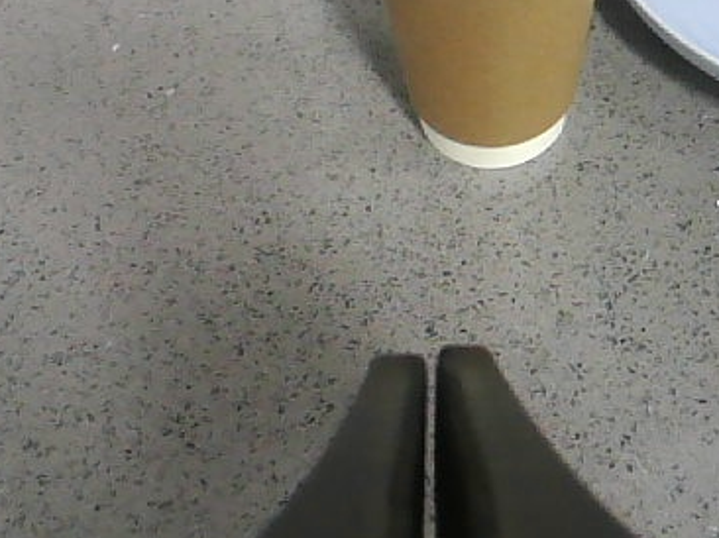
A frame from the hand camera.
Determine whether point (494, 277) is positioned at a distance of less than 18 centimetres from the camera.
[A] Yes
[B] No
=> [B] No
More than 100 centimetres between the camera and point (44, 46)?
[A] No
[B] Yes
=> [A] No
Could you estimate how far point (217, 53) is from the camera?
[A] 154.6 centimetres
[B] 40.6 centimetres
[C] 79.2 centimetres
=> [B] 40.6 centimetres
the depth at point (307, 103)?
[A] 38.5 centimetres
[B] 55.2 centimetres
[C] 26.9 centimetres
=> [A] 38.5 centimetres
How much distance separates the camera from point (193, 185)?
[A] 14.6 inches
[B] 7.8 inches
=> [A] 14.6 inches
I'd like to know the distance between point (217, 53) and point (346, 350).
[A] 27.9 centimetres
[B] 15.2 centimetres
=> [B] 15.2 centimetres
